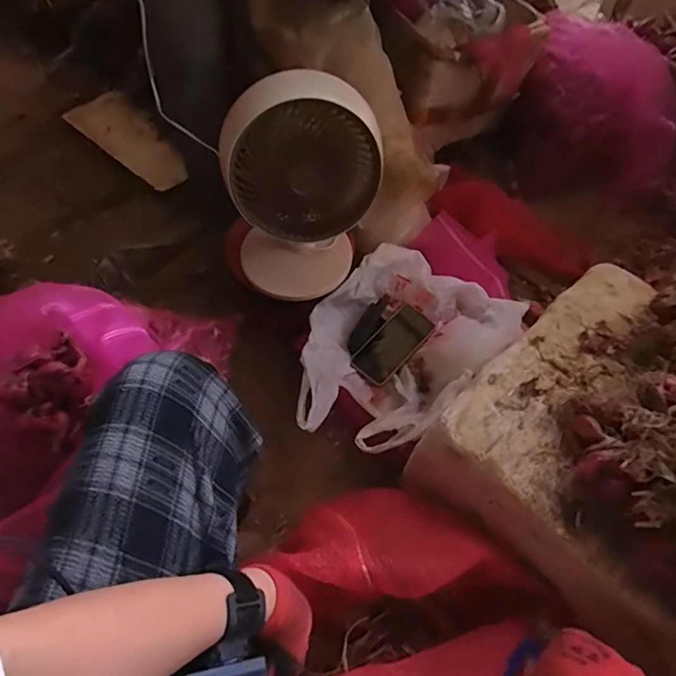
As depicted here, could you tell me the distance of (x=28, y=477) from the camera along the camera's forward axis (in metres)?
0.671

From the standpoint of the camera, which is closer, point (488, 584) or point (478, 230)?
point (488, 584)

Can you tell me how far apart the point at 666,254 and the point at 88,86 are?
5.533ft

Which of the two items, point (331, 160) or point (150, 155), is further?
point (150, 155)

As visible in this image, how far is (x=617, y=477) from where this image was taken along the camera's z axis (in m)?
0.493

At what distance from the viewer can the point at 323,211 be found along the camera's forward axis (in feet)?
2.546

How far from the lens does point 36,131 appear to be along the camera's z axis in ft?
4.612

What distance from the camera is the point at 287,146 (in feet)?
2.251

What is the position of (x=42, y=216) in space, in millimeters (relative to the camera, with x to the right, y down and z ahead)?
(-754, -311, 1248)

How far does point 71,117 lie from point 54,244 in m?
0.472

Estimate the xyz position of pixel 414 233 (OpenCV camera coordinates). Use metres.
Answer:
(0.160, -0.219, 1.021)

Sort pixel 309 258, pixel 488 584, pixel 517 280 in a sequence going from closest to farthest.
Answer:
1. pixel 488 584
2. pixel 309 258
3. pixel 517 280

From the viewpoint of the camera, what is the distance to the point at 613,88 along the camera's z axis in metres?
1.260

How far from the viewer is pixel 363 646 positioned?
0.622 metres

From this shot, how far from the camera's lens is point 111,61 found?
1490mm

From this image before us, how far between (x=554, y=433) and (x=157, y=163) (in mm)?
1214

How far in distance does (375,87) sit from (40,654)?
879mm

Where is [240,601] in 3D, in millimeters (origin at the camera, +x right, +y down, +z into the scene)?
(-80, 216, 400)

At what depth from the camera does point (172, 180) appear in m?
1.315

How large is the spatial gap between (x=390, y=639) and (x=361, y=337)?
0.494 meters

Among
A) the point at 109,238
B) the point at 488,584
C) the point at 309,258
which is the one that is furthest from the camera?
the point at 109,238

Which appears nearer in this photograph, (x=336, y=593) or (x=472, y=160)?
(x=336, y=593)
